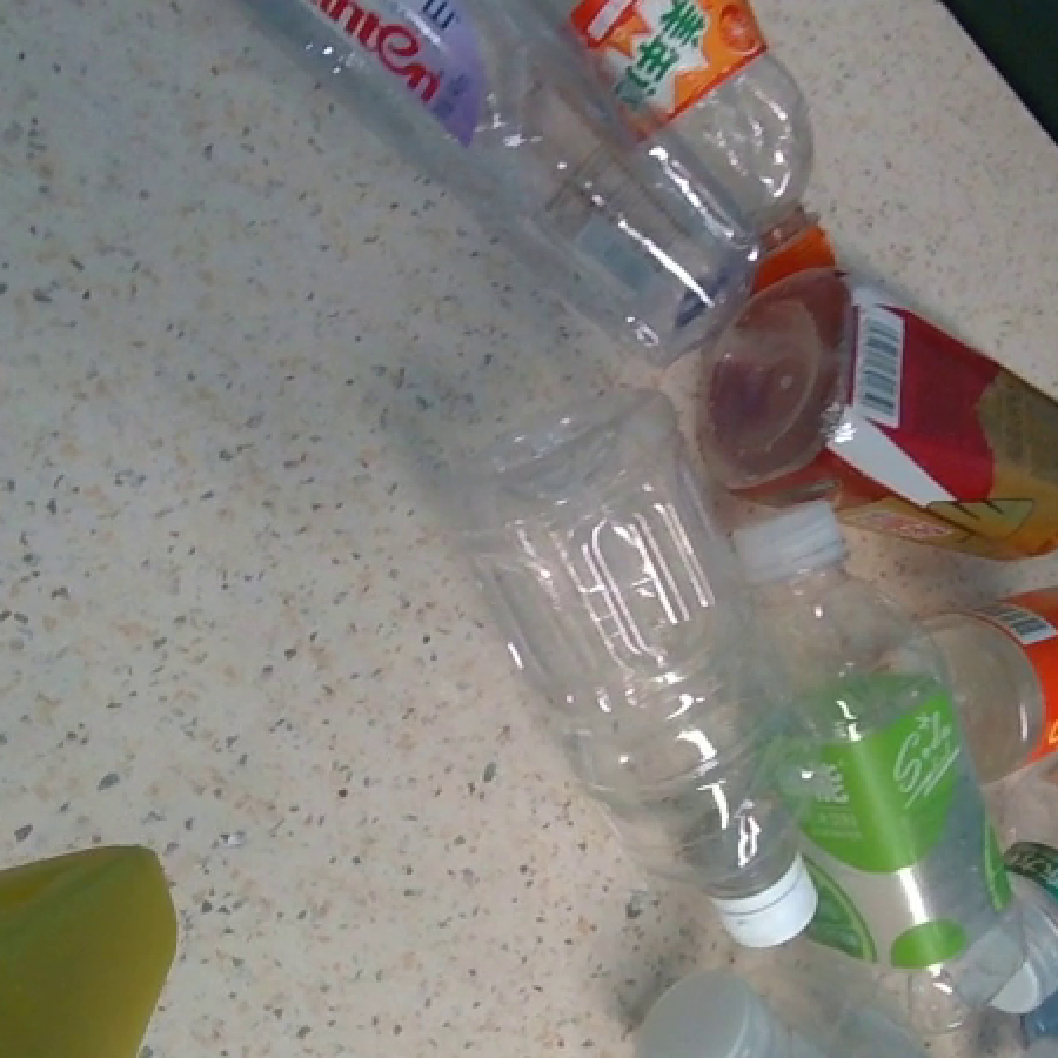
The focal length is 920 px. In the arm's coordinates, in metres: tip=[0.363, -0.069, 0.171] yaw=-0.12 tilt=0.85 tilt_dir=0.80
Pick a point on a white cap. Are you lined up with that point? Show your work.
White cap: at (762, 918)
Going straight down, the gripper lands at: (255, 794)
Error right in the picture ≈ 0.132 m
Error up in the picture ≈ -0.037 m
Picture right, in the arm's axes = (cos(yaw), sin(yaw)) = (cos(-0.12), sin(-0.12)) = (0.993, -0.120)
Picture up, in the arm's axes = (-sin(yaw), cos(yaw)) = (0.120, 0.993)
Move = error right × picture right + error up × picture up = 0.132 × (0.993, -0.120) + (-0.037) × (0.120, 0.993) = (0.127, -0.053) m
New position = tip + move = (0.363, -0.069) + (0.127, -0.053) = (0.490, -0.122) m
Length of the move = √(0.127² + (-0.053)²) = 0.138 m
Lined up (within 0.02 m)? 0.138 ≥ 0.02, so no
